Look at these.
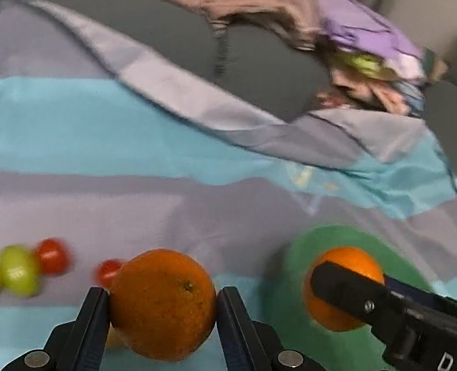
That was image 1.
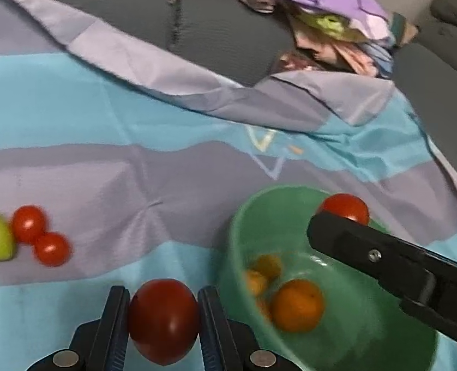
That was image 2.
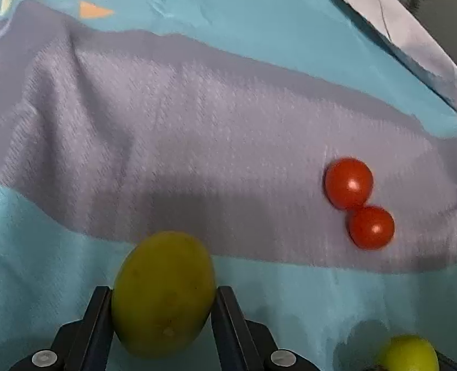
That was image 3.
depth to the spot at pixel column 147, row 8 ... 26.0 cm.
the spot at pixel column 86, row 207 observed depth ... 14.2 cm.
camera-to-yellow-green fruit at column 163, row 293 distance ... 9.7 cm.
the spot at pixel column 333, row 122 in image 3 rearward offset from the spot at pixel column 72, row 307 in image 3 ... 9.9 cm.
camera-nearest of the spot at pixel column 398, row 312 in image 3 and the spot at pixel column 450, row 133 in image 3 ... The spot at pixel column 398, row 312 in image 3.
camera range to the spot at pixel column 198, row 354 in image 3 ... 12.9 cm.
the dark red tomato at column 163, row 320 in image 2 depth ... 10.2 cm.
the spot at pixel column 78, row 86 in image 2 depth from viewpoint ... 45.4 cm.
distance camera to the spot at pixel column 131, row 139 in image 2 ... 38.5 cm.
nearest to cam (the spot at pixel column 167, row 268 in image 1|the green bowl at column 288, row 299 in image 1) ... The spot at pixel column 167, row 268 in image 1.
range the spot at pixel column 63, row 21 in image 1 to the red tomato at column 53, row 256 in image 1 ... 39.0 cm.
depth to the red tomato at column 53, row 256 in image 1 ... 23.7 cm.
